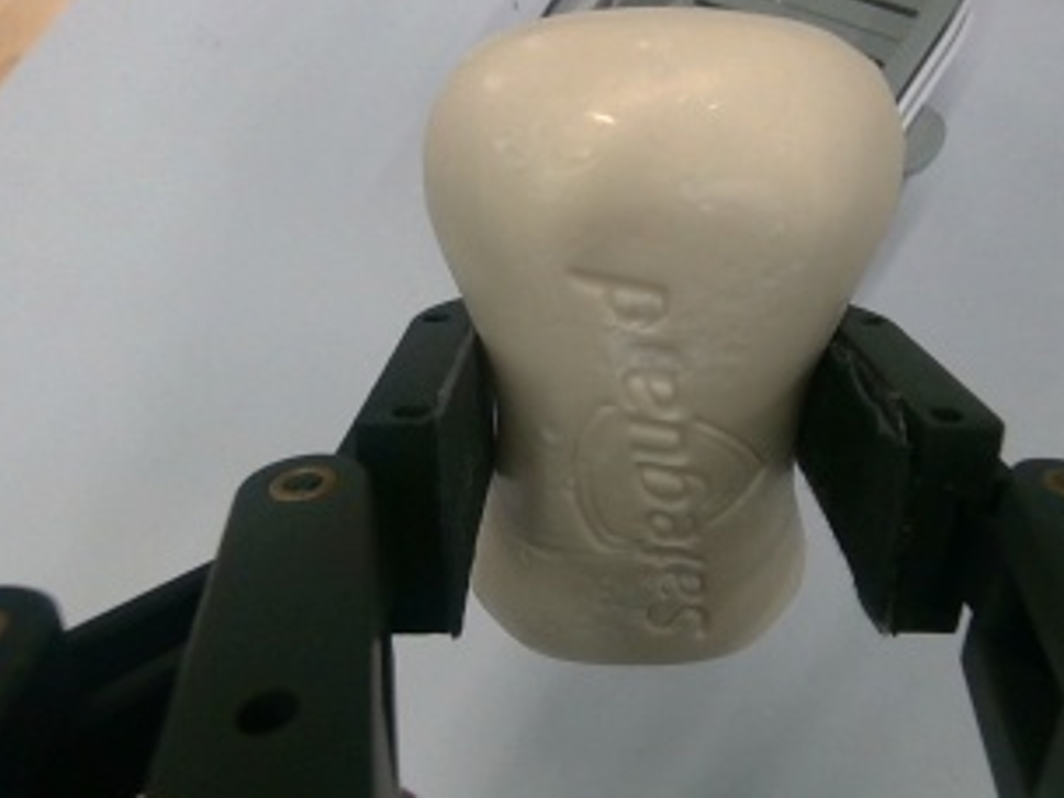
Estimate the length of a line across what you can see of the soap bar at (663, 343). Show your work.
Real size ≈ 8.3 cm
Endpoints: (663, 8), (663, 663)
Size in the image = 663 - 8 = 655 px
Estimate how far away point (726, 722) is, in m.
0.21
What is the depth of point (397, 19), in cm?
24.9
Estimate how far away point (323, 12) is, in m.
0.25
